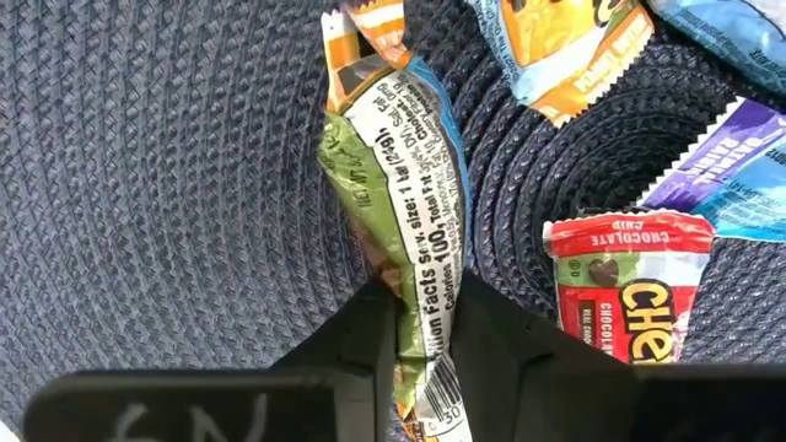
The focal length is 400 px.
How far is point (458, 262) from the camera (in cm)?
8.6
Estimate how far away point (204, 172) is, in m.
0.099
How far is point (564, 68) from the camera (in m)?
0.081
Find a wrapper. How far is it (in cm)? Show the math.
Position in the image: (631, 257)
Opposite edges: (558, 287), (696, 287)
Span in the image = 696 - 558 = 138 px
Physical span: about 3.3 cm
Depth = focal length * physical span / span in the image = 400 * 3.3 / 138 = 9.6 cm
